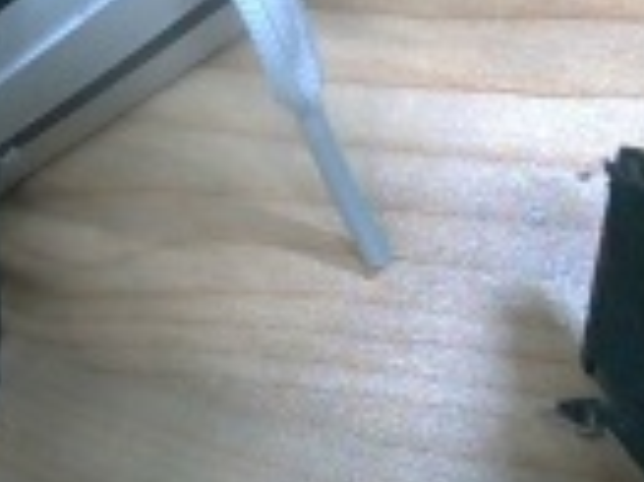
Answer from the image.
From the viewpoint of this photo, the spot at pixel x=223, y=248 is 4.6in away.
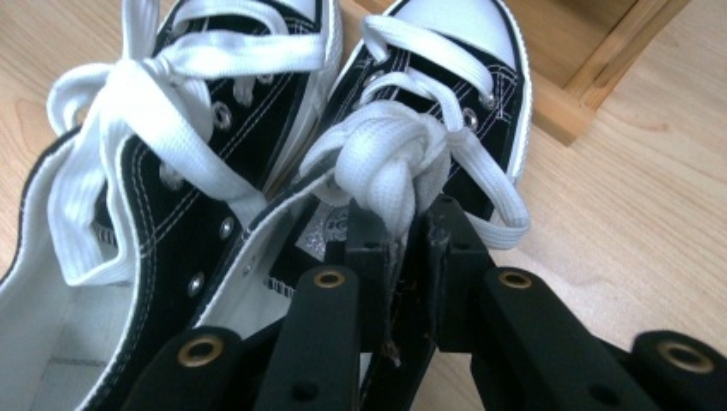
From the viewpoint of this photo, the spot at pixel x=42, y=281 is 4.9in away.
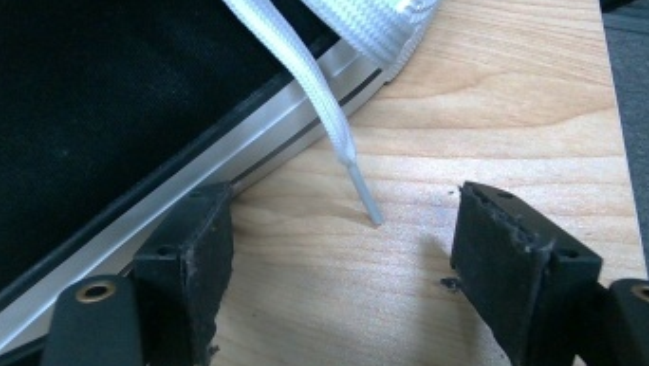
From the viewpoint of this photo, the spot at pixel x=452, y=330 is 4.0in away.
